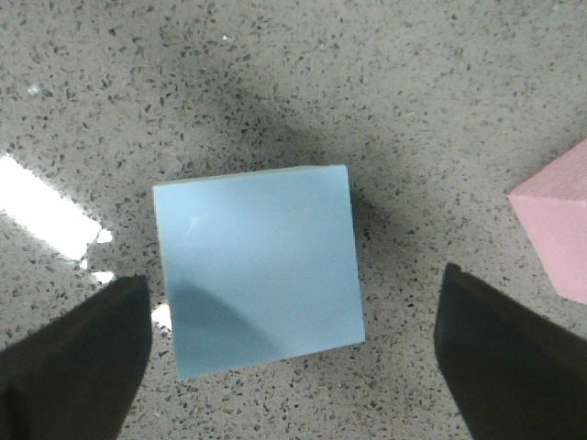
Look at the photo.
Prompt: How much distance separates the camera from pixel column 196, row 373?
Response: 0.138m

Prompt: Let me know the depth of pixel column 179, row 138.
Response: 0.190m

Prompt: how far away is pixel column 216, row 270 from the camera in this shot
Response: 0.138m

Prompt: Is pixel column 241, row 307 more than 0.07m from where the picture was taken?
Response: yep

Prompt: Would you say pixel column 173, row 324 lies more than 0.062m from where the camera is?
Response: yep

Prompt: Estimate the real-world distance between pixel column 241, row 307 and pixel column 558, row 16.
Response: 0.216m

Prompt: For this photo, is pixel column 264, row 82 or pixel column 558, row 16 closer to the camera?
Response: pixel column 264, row 82

